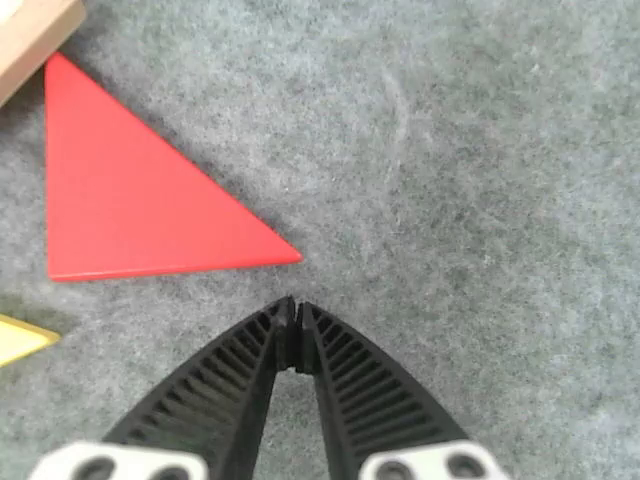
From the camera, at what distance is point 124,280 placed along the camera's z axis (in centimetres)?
13.1

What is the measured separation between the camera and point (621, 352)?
0.15 meters

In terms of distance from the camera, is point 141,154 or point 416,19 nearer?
point 141,154

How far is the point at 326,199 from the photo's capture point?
14.1 centimetres

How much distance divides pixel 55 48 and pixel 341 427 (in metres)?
0.12

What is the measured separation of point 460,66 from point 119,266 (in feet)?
0.41

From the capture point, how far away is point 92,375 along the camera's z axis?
0.419ft

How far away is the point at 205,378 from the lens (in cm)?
9.5

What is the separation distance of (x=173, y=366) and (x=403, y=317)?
70mm

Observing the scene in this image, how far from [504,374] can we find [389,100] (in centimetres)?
9.5

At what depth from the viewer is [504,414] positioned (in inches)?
5.61

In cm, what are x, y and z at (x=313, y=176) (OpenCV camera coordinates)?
(-0.5, -2.0, 14.2)

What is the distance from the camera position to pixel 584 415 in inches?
5.74

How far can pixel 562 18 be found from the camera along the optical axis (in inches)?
6.24

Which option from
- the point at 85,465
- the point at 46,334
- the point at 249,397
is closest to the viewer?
the point at 85,465

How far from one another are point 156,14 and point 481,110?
0.356 ft

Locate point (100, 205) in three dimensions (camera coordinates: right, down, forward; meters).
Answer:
(-0.063, -0.010, 0.123)

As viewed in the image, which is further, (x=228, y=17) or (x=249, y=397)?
(x=228, y=17)

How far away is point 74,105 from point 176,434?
0.313ft

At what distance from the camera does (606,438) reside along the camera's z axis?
5.76 inches

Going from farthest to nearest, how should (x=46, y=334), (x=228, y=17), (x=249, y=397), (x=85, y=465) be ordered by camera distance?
(x=228, y=17) > (x=46, y=334) > (x=249, y=397) > (x=85, y=465)

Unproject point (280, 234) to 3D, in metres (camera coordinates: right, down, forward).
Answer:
(-0.015, -0.002, 0.139)

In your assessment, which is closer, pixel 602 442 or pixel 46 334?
pixel 46 334
